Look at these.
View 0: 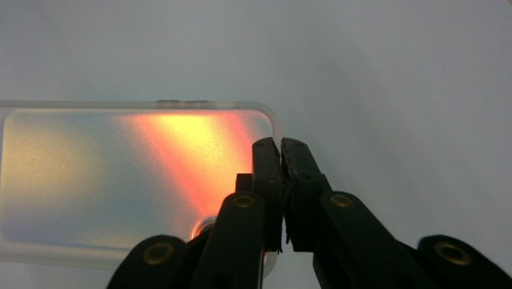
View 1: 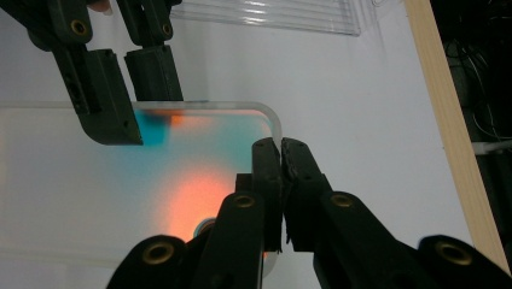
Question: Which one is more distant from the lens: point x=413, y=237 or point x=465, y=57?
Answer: Point x=465, y=57

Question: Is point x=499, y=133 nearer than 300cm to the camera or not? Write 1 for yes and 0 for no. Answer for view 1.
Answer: 1

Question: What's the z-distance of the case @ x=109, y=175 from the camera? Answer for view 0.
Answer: 17cm

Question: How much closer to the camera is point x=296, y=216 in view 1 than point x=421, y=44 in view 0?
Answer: 11cm

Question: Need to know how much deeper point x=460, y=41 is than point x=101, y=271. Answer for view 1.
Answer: 131cm

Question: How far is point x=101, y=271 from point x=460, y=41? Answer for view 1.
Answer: 198cm

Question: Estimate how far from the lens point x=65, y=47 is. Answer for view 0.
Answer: 18cm

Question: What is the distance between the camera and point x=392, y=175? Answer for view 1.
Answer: 31cm

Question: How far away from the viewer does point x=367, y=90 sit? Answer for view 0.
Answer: 19cm

